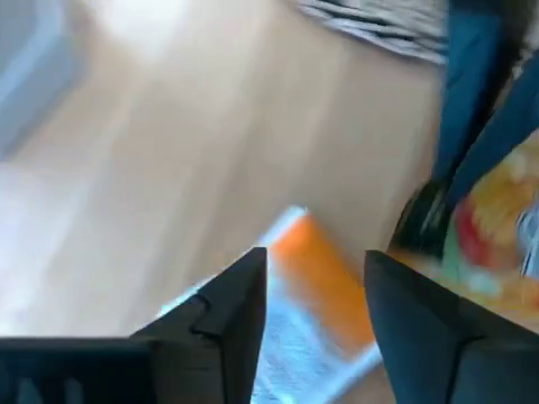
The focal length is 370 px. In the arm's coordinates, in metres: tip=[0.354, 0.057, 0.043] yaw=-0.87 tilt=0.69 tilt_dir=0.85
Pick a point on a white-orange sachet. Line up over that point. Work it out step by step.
White-orange sachet: at (316, 294)
Going straight down, the gripper lands at: (326, 281)
Offset right in the image ≈ -0.004 m
Offset up in the image ≈ -0.005 m
Image right, in the arm's axes = (cos(yaw), sin(yaw)) = (cos(-0.87), sin(-0.87)) = (0.645, -0.764)
Image up, in the arm's axes = (-sin(yaw), cos(yaw)) = (0.764, 0.645)
Move = offset right × image right + offset up × image up = -0.004 × (0.645, -0.764) + (-0.005) × (0.764, 0.645) = (-0.006, 0.000) m
New position = tip + move = (0.354, 0.057) + (-0.006, 0.000) = (0.348, 0.057) m
Length of the move = √((-0.006)² + 0.000²) = 0.006 m
Lined up before moving (within 0.02 m)? 0.006 < 0.02, so yes
